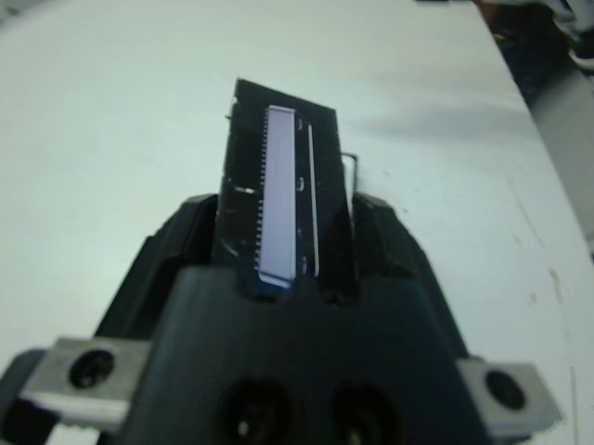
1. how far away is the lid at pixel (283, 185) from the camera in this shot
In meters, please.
Maybe 0.106 meters.
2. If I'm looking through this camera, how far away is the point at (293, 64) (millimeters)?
Around 374 millimeters.
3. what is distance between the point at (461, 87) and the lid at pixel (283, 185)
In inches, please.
Approximately 14.8 inches.
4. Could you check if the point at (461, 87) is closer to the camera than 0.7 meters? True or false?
True
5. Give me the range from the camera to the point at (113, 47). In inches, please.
15.5 inches or so.
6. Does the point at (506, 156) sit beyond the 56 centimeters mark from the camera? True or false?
False
